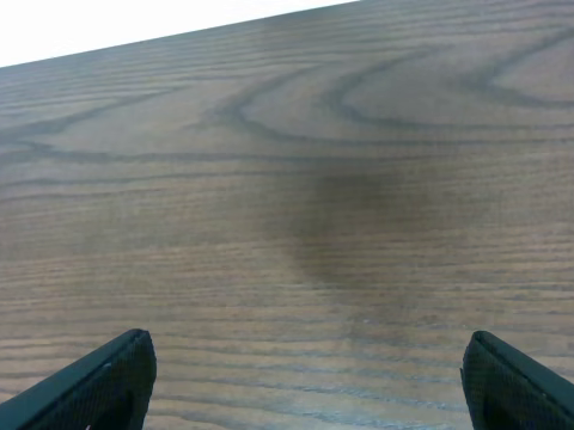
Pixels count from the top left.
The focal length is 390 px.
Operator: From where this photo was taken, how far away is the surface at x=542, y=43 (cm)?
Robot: 28.6 cm or so.
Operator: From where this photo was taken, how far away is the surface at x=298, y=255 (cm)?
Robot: 27.6 cm or so.
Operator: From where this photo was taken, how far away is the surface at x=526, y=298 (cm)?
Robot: 23.4 cm or so.
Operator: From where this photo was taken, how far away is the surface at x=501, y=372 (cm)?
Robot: 7.6 cm or so.
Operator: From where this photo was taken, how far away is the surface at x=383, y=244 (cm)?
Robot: 26.5 cm or so.
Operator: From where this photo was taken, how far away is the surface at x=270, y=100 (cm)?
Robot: 32.4 cm or so.
